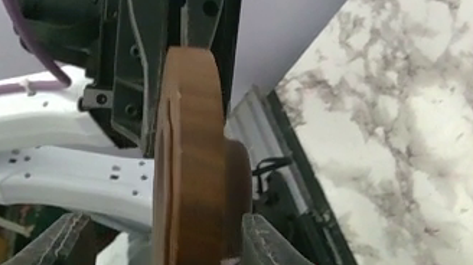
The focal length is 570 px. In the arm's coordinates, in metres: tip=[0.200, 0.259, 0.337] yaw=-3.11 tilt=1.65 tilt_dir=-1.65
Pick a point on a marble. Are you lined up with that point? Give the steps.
Marble: pixel (466, 102)
Going straight down, the gripper lands at: (167, 226)
Error right in the image ≈ -0.002 m
Error up in the image ≈ 0.304 m
Image right, in the arm's axes = (cos(yaw), sin(yaw)) = (cos(-3.11), sin(-3.11)) = (-1.000, -0.032)
Image up, in the arm's axes = (-sin(yaw), cos(yaw)) = (0.032, -1.000)
Move = error right * image right + error up * image up = -0.002 * (-1.000, -0.032) + 0.304 * (0.032, -1.000) = (0.012, -0.304) m
New position = tip + move = (0.200, 0.259) + (0.012, -0.304) = (0.212, -0.045) m
Length of the move = sqrt(0.012^2 + (-0.304)^2) = 0.304 m
Lined up (within 0.02 m)? 0.304 >= 0.02, so no
